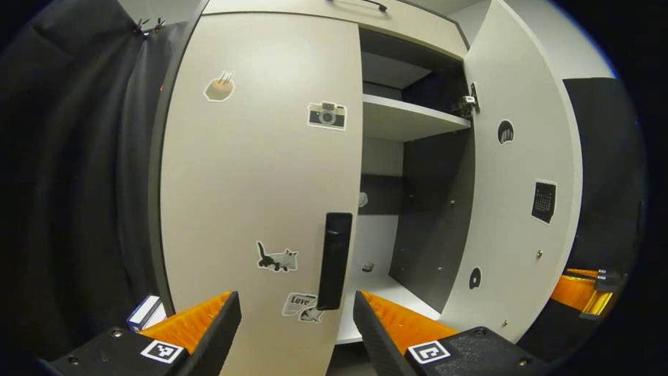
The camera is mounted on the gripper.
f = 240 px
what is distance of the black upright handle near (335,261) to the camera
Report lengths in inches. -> 10
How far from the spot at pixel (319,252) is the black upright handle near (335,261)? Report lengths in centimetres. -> 4
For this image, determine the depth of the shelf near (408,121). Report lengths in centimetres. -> 42
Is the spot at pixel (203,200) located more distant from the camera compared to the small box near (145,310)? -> no
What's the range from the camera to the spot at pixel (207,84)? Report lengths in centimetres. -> 23
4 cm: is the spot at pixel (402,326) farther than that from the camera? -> yes
